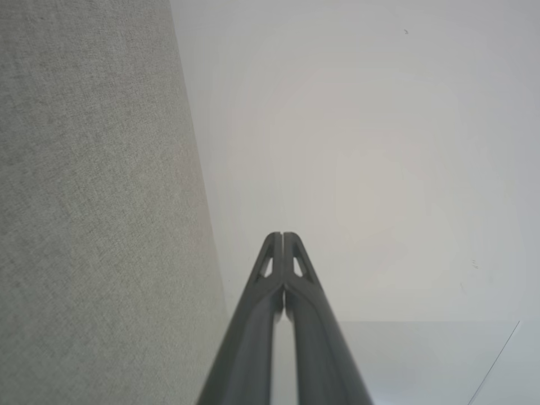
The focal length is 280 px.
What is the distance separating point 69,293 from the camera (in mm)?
169

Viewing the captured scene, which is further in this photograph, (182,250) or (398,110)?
(398,110)

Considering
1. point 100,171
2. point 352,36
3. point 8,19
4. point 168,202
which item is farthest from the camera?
point 352,36

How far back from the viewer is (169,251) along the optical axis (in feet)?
0.946

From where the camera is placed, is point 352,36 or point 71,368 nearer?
point 71,368

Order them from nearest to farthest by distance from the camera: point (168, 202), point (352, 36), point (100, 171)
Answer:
point (100, 171), point (168, 202), point (352, 36)

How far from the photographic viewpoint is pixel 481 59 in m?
0.409

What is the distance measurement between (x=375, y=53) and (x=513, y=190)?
0.393m

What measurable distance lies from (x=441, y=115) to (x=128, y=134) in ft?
1.645

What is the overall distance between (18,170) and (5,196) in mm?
14

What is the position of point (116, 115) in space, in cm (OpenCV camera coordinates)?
(-11.6, -6.6, 21.2)

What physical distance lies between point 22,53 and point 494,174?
2.218 feet

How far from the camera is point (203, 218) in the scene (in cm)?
41.2

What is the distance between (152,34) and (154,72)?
4.0cm

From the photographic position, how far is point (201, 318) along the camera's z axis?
0.389 meters

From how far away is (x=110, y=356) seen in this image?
20.4 centimetres

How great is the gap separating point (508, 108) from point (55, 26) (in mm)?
606

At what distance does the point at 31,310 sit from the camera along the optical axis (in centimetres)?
14.6

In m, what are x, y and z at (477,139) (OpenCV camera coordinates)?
(0.385, -0.118, 0.476)

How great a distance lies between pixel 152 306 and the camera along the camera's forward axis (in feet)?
0.845

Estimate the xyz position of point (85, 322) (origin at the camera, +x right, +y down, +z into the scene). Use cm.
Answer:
(-11.6, 7.6, 18.0)

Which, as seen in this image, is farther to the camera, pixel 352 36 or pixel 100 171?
pixel 352 36

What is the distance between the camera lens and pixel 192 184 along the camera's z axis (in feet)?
1.202
